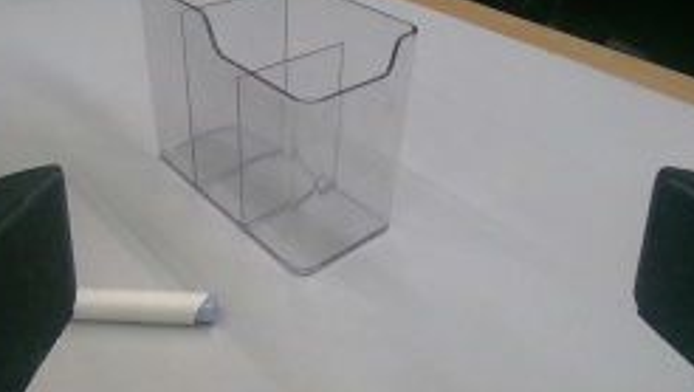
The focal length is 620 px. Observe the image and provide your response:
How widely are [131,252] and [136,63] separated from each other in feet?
0.69

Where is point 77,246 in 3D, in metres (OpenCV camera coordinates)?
(-0.123, 0.023, 0.272)

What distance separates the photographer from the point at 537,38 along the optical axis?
574 mm

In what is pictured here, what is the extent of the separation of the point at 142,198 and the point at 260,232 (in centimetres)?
7.1

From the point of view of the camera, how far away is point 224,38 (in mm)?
280

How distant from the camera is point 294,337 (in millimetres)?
245

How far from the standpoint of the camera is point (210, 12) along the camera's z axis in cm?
26.8

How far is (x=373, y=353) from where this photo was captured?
243mm

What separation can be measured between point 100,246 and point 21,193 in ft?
0.70

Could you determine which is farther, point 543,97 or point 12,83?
point 543,97

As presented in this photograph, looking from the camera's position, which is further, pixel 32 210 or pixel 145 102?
pixel 145 102

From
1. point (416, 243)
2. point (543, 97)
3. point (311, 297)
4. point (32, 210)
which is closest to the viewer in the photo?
point (32, 210)

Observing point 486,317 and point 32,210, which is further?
point 486,317

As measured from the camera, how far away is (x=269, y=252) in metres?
0.28

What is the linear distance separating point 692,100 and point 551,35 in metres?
0.15

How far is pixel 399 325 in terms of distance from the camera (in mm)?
256

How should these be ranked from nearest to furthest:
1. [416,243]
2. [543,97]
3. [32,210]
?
[32,210], [416,243], [543,97]

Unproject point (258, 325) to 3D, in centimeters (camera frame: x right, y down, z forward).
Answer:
(-3.6, 5.1, 24.7)

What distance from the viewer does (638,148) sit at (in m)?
0.39

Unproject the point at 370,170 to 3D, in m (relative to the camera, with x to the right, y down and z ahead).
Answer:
(0.010, -0.011, 0.266)

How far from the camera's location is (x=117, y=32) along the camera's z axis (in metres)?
0.48

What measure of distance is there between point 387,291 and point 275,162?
0.08 metres

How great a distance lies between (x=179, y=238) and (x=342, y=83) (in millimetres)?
105
